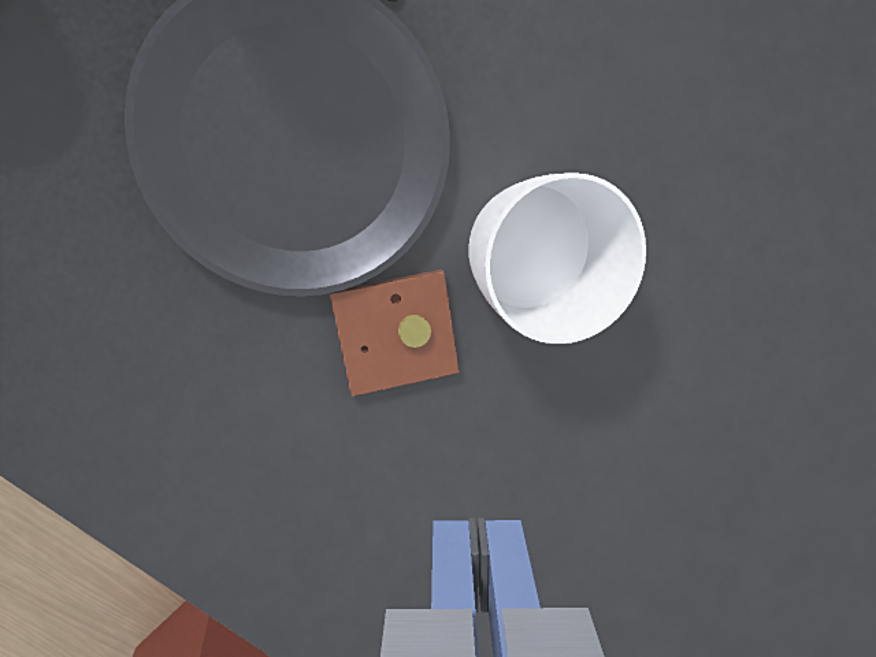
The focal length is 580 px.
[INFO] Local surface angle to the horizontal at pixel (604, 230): 82 deg
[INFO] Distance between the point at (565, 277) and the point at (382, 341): 13.7 cm
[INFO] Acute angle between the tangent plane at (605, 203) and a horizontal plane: 85 deg
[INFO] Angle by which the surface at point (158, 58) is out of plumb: 61 deg
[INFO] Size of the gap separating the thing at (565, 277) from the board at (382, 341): 1.9 cm
